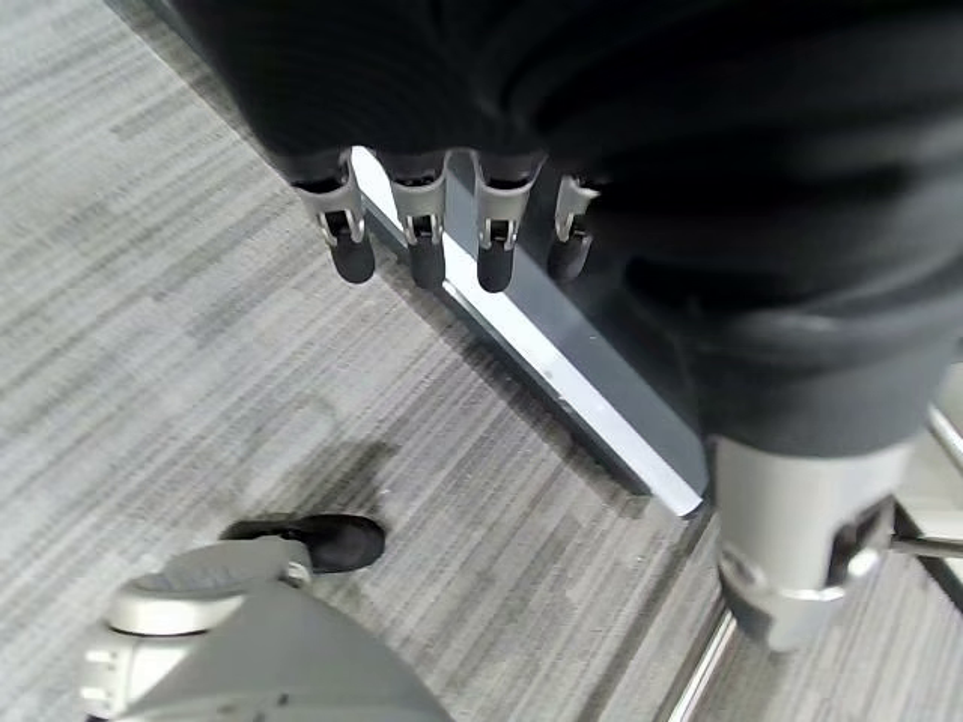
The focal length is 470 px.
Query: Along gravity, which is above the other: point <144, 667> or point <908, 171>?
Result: Of point <144, 667> and point <908, 171>, point <908, 171> is higher.
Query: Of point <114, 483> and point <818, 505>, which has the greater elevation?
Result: The one that's higher is point <818, 505>.
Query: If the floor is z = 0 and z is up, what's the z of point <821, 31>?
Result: Point <821, 31> is 61.4 centimeters above the floor.
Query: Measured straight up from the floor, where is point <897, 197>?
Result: Relative to the floor, the height of point <897, 197> is 61.2 centimeters.
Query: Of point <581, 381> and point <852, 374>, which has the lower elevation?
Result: The one that's lower is point <581, 381>.
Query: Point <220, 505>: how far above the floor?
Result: Measured up from the floor, point <220, 505> is at 0.0 centimeters.
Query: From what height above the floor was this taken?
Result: The camera is 63.2 centimeters above the floor.
